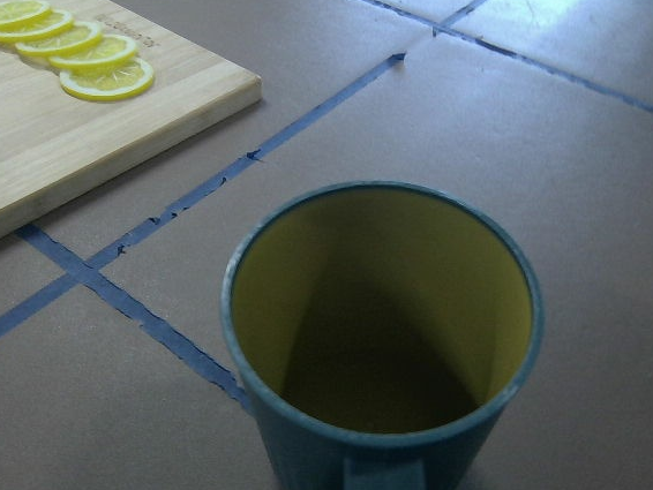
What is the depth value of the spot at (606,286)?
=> Roughly 289 millimetres.
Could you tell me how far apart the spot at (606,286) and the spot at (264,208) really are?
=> roughly 194 millimetres
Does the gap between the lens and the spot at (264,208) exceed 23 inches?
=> No.
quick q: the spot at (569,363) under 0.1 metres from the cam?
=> No.
